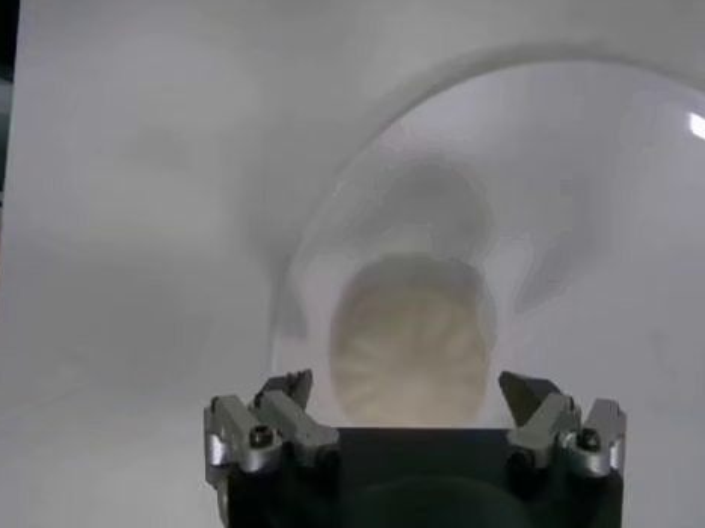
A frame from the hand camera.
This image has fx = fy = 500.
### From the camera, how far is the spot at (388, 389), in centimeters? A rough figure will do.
It's 27 cm away.

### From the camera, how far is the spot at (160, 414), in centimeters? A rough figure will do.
It's 28 cm away.

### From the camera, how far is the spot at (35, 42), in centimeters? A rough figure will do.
It's 29 cm away.

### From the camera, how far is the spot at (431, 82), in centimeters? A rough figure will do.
It's 28 cm away.

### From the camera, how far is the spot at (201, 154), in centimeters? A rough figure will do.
It's 28 cm away.

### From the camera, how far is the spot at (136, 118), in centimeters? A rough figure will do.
It's 28 cm away.

